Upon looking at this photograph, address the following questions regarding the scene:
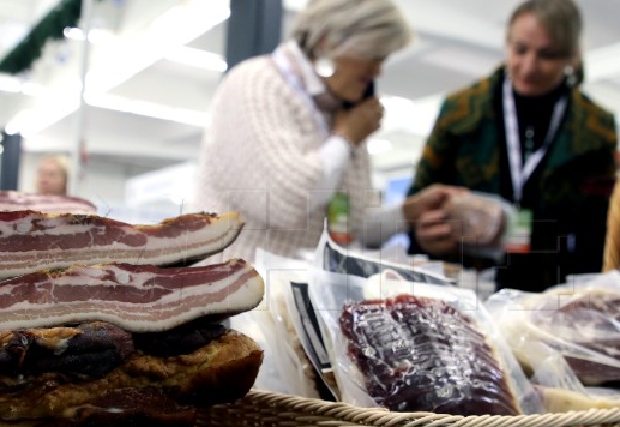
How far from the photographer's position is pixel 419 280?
40.5 inches

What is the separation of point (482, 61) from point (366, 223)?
7031 mm

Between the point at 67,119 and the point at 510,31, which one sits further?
the point at 67,119

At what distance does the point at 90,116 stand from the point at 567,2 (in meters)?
10.6

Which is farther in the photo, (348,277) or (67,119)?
(67,119)

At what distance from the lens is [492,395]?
77 cm

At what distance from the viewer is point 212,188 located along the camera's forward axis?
183cm

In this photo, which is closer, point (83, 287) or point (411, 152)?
point (83, 287)

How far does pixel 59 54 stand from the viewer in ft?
15.4

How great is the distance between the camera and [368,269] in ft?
3.22

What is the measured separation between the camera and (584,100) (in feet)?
7.27

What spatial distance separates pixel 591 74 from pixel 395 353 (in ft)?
22.6

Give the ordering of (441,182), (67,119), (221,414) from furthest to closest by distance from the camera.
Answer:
(67,119) → (441,182) → (221,414)

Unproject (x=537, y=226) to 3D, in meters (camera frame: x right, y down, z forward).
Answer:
(0.65, 0.04, 2.11)

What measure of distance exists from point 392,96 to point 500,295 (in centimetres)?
863

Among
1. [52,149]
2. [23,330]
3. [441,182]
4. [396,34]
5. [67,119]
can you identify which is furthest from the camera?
[52,149]

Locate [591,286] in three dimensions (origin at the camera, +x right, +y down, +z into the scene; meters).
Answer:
(0.47, 0.12, 1.24)

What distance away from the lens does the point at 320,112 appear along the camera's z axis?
6.18ft

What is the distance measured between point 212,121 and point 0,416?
4.52 feet

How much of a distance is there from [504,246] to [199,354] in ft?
3.90

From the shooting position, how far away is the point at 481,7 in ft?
22.1

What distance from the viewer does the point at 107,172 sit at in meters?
15.6

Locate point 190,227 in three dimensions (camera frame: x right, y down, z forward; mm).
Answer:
(-112, 13, 689)
